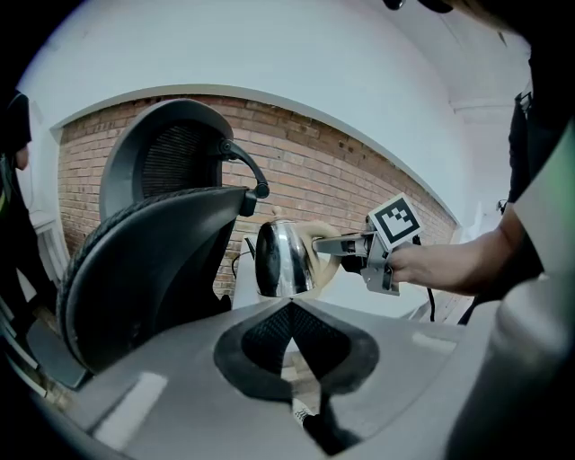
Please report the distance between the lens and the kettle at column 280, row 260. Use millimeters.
It's roughly 213 millimetres from the lens.

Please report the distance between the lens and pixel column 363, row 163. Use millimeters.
It's roughly 792 millimetres from the lens.

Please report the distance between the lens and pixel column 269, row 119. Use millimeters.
It's roughly 581 millimetres from the lens.

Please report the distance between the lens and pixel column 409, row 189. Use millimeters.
It's roughly 985 millimetres from the lens.

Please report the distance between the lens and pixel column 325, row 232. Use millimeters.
It's roughly 262 millimetres from the lens.

